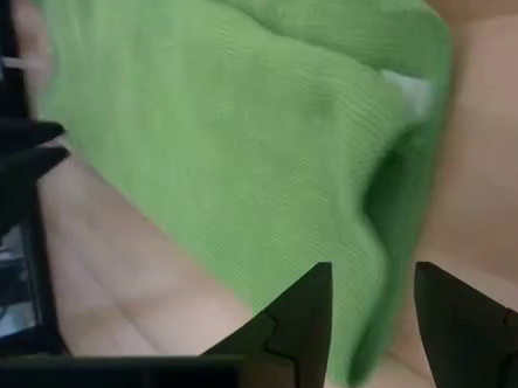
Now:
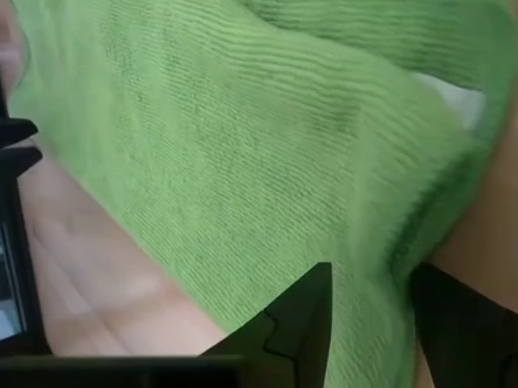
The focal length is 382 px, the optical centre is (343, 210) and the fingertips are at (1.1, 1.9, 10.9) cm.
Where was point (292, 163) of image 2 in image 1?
[288, 145]
